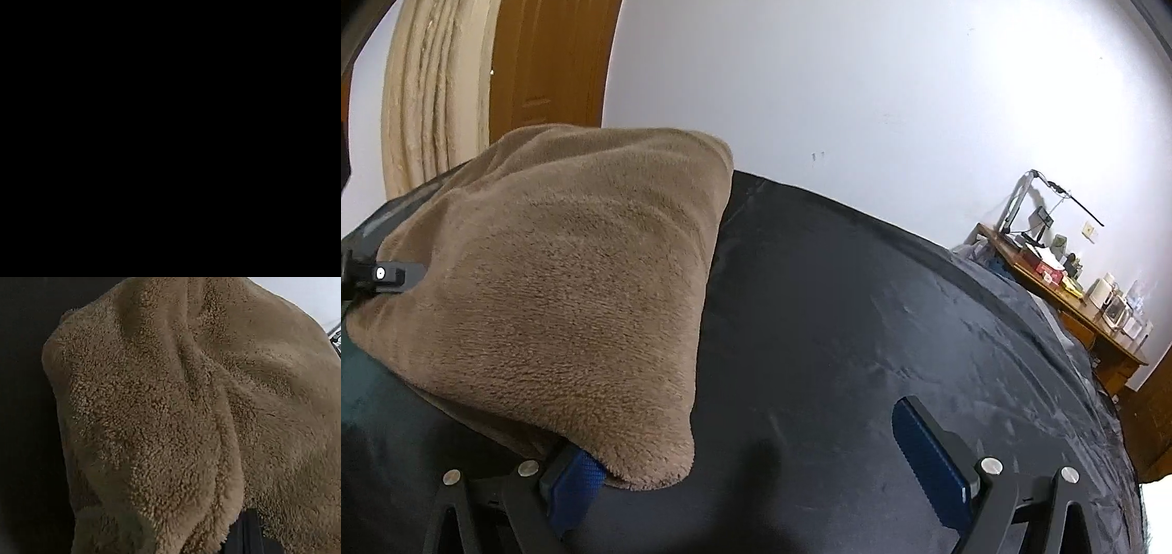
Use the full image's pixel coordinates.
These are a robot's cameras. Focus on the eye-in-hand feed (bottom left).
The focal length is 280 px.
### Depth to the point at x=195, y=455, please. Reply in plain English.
From the lens, the point at x=195, y=455 is about 9.8 centimetres away.

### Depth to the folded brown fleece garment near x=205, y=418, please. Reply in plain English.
From the lens, the folded brown fleece garment near x=205, y=418 is about 10.9 centimetres away.

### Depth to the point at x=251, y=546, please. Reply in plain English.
From the lens, the point at x=251, y=546 is about 8.2 centimetres away.

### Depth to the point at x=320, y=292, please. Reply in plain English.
From the lens, the point at x=320, y=292 is about 151.0 centimetres away.

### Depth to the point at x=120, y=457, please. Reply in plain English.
From the lens, the point at x=120, y=457 is about 9.5 centimetres away.

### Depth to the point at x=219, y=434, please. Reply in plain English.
From the lens, the point at x=219, y=434 is about 10.7 centimetres away.

